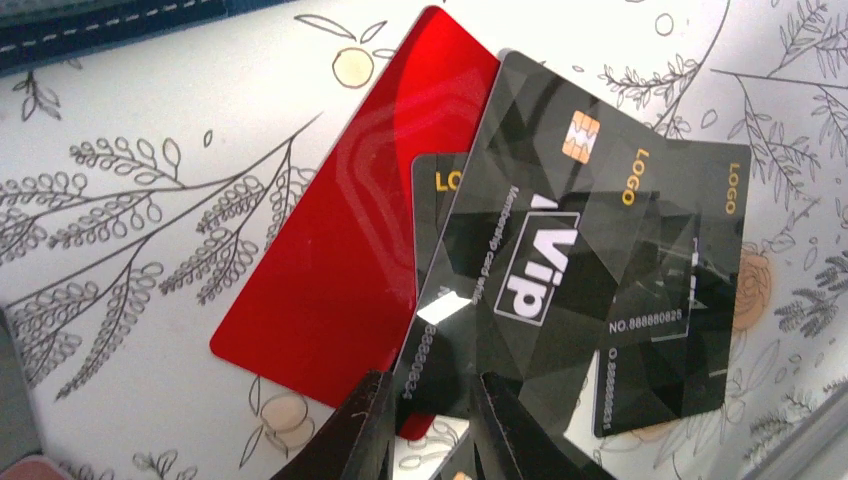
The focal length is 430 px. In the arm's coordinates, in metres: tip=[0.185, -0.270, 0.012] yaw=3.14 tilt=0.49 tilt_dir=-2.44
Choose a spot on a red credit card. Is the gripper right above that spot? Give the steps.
Red credit card: pixel (313, 327)
Where the gripper would land: (424, 383)
Error right in the image ≈ -0.024 m
Error up in the image ≈ 0.017 m
Image right, in the arm's axes = (cos(yaw), sin(yaw)) = (cos(3.14), sin(3.14)) = (-1.000, 0.002)
Image up, in the arm's axes = (-sin(yaw), cos(yaw)) = (-0.002, -1.000)
Move = error right · image right + error up · image up = -0.024 · (-1.000, 0.002) + 0.017 · (-0.002, -1.000) = (0.024, -0.017) m
Target = tip + move = (0.185, -0.270) + (0.024, -0.017) = (0.209, -0.287) m
Length of the move = √(0.024² + (-0.017)²) = 0.029 m
Lined up (within 0.02 m)? 0.029 ≥ 0.02, so no
